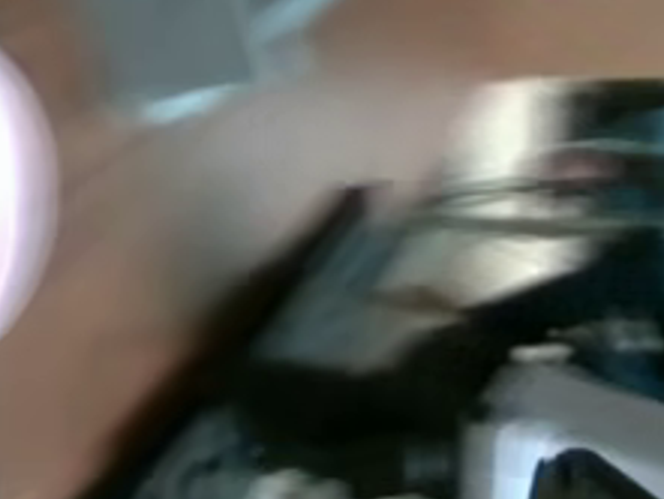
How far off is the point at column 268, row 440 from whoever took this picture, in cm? about 54.4 cm
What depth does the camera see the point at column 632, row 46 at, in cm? about 93.1 cm
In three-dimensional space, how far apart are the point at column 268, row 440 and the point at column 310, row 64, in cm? about 24.9 cm
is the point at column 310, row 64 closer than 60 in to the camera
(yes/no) yes
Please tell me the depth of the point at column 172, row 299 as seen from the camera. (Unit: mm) about 528 mm
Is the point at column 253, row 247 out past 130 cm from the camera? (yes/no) no
